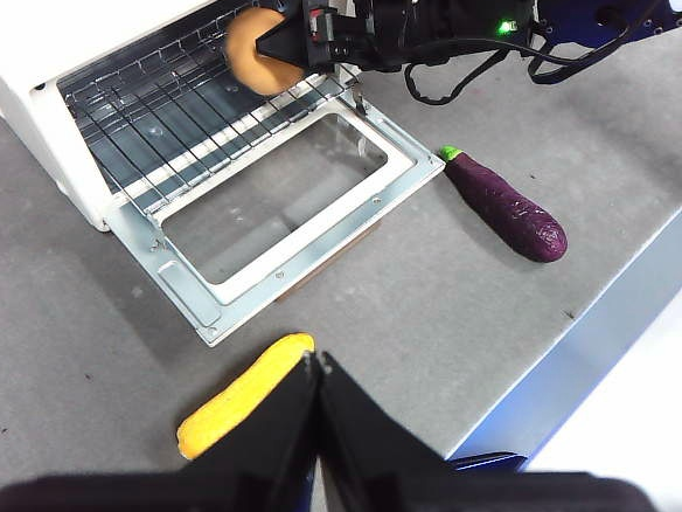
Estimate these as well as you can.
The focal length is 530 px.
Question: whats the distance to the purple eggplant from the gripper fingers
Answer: 0.436 m

